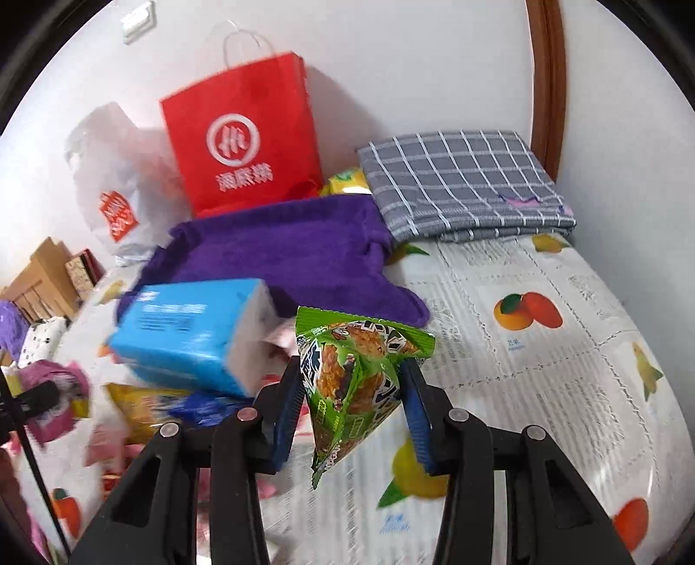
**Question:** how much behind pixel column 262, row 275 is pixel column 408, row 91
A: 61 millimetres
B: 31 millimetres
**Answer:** A: 61 millimetres

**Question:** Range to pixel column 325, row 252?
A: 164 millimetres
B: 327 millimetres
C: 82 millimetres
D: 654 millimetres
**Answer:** B: 327 millimetres

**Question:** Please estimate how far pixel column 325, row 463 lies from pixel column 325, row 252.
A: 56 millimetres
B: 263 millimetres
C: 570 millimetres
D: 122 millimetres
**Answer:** B: 263 millimetres

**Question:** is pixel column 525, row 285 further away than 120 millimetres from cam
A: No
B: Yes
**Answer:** B: Yes

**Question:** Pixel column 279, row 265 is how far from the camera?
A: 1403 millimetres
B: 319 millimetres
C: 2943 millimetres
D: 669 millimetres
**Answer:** B: 319 millimetres

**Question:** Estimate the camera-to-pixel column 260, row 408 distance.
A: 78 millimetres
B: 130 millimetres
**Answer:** A: 78 millimetres

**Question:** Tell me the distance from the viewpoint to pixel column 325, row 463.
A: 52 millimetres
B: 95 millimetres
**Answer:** B: 95 millimetres

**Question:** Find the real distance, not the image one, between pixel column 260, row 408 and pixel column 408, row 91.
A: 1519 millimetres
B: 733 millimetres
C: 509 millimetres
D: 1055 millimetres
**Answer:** C: 509 millimetres

